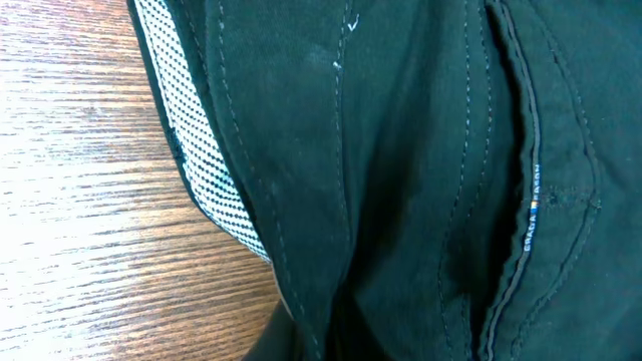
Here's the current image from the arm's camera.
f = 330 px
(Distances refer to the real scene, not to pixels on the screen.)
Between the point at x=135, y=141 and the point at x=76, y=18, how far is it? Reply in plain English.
Straight-line distance, the point at x=76, y=18 to the point at x=135, y=141: 1.6 inches.

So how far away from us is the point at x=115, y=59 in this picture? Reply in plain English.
The distance between the camera and the point at x=115, y=59 comes out to 4.0 inches.

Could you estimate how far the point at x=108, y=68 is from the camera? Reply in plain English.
From the viewpoint of this photo, the point at x=108, y=68 is 4.0 inches away.

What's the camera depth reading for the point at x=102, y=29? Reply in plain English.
Relative to the camera, the point at x=102, y=29 sits at a depth of 4.0 inches.

